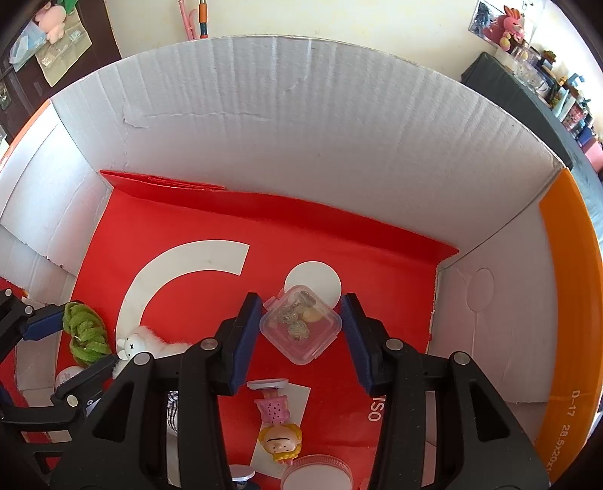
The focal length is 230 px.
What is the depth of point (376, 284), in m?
0.13
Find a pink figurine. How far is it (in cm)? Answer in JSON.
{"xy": [279, 438], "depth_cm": 8.0}
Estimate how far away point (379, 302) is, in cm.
12.5
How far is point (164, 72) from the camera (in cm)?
6.5
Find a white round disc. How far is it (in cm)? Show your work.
Position in the image: (319, 276)
Edges: (289, 272), (341, 290)
Apparent size = sqrt((341 - 289)^2 + (290 - 272)^2) = 55 px
Physical size ≈ 3.1 cm
Depth = focal length * physical size / apparent size = 230 * 3.1 / 55 = 13.0 cm
